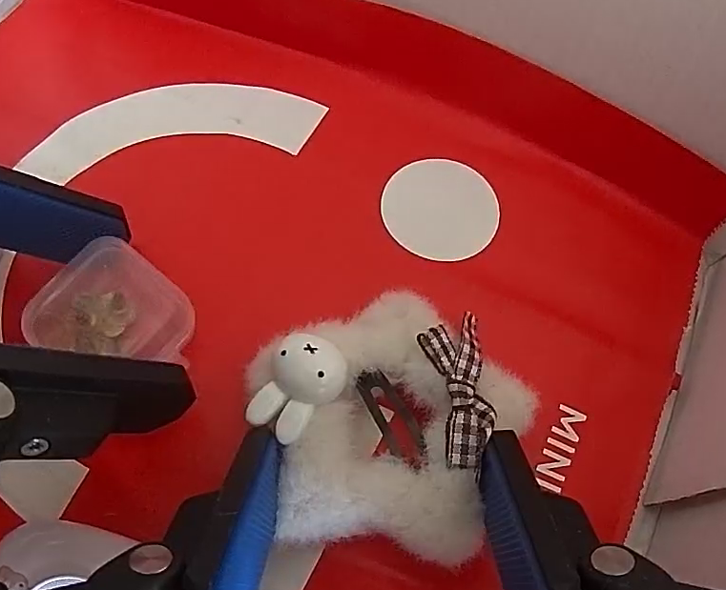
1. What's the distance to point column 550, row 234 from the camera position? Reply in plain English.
15.7 centimeters.
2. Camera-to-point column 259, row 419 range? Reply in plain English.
Looks like 12.2 centimeters.
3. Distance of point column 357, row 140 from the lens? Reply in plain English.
Approximately 16.7 centimeters.
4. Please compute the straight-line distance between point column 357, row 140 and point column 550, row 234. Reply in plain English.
Approximately 6.1 centimeters.
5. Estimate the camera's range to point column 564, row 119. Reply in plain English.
Depth: 15.4 centimeters.
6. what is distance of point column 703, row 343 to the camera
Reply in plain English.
Estimated at 14.2 centimeters.
